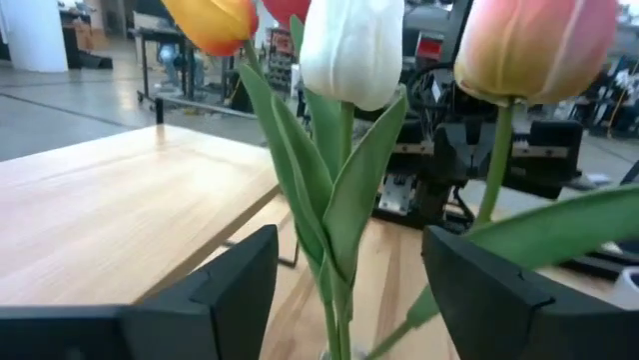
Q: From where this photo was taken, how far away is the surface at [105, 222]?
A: about 19.6 cm
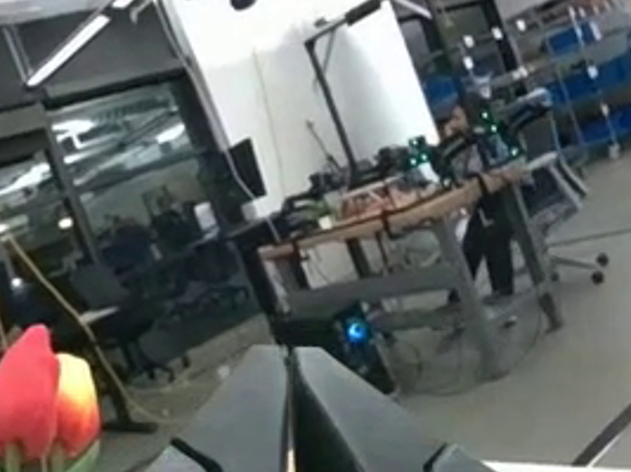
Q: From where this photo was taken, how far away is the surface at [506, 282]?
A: about 390.1 cm
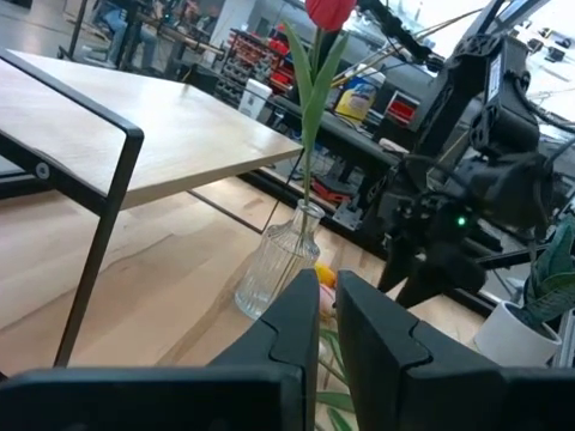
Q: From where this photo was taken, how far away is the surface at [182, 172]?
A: about 27.1 cm
